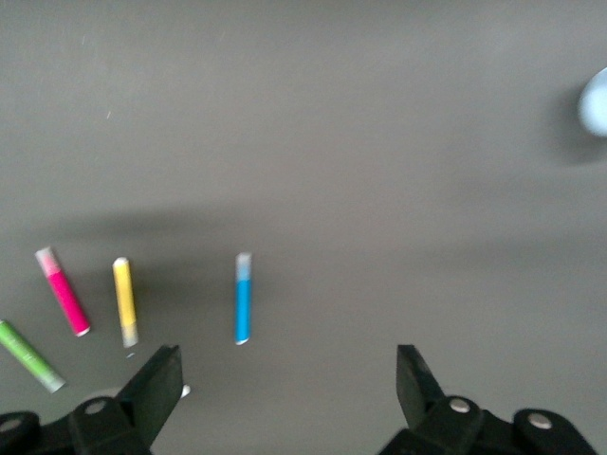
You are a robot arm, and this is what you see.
Operator: Could you estimate how far the blue marker at <242, 300> is from the camera? No need to be exact.
Robot: 49 cm
Operator: Let me know the depth of the point at <385, 356>. No need to be exact.
Robot: 52 cm
Operator: Between the point at <397, 192> and the point at <470, 357>, which is further from where the shot was taken?
Robot: the point at <470, 357>
Operator: The point at <126, 322> is how far from the camera? No need to be exact.
Robot: 51 cm
Operator: What distance separates the blue marker at <242, 300> from the point at <273, 222>? No need to be exact.
Robot: 12 cm
Operator: Depth reading at the point at <273, 222>? No need to be exact.
Robot: 46 cm
